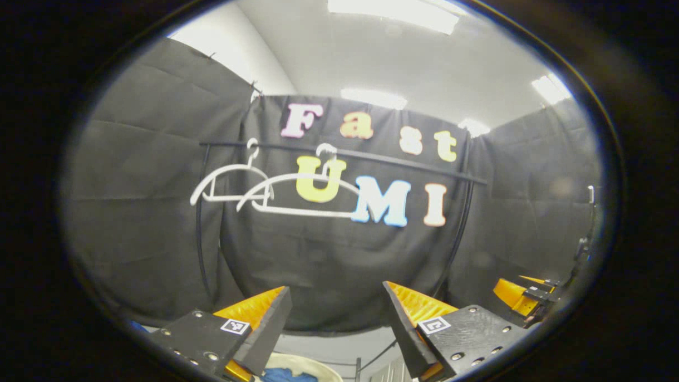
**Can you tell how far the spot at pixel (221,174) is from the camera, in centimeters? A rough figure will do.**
105 centimeters or so.

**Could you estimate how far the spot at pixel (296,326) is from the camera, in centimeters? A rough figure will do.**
Around 90 centimeters.

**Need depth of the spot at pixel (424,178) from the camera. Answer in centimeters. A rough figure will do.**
Maybe 104 centimeters.

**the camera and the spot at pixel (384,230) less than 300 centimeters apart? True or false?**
true

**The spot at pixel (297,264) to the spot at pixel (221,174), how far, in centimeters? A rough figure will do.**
Around 88 centimeters, point to point.

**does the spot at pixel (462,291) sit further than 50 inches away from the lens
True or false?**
false

